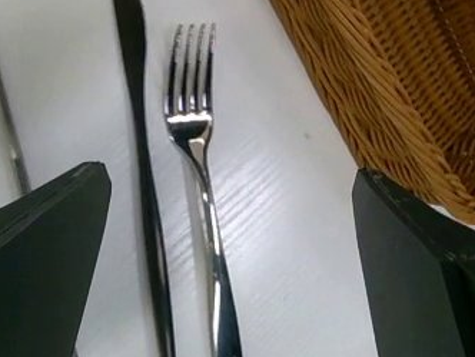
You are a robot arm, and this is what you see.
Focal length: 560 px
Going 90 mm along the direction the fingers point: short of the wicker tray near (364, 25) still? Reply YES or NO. YES.
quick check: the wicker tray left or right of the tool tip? Right, as far as I can tell.
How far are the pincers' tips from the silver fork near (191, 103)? Distance is 135 mm.
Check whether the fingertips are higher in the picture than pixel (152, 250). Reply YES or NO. YES.
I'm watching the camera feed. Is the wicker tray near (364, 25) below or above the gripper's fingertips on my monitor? In the image, the wicker tray near (364, 25) is above the gripper's fingertips.
